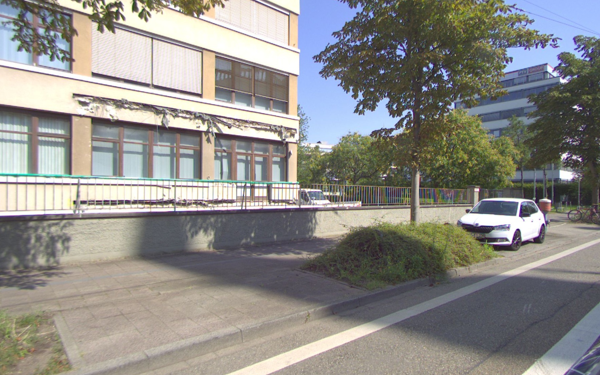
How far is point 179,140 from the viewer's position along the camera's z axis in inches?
708

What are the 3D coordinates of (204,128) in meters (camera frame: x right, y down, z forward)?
(-5.00, -2.99, 18.62)

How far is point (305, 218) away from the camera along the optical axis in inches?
438

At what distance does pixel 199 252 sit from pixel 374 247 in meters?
4.08

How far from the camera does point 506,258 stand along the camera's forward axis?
879 centimetres

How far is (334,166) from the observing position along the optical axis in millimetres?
40546

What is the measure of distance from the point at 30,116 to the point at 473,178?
26.4 meters

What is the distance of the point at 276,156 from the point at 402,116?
14565mm

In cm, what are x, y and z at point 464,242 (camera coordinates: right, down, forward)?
(366, 117, 796)

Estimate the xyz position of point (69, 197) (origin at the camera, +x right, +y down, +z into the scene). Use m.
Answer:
(-9.57, 0.38, 14.63)

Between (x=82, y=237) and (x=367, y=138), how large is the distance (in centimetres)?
3272

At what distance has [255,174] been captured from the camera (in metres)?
21.3

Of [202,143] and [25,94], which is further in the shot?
[202,143]

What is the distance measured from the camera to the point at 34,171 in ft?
46.1

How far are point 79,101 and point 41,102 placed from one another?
1.30 meters

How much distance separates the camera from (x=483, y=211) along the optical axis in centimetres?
1098

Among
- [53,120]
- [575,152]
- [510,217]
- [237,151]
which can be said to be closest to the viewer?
[510,217]

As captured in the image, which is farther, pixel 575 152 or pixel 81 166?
pixel 575 152

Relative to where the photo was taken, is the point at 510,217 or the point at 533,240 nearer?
the point at 510,217

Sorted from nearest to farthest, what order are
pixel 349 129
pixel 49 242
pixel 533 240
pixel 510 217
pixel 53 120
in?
pixel 49 242 < pixel 510 217 < pixel 533 240 < pixel 53 120 < pixel 349 129

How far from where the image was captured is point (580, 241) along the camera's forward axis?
11955 mm

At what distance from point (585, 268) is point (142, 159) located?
55.4 ft

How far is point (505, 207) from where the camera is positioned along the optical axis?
12683 mm
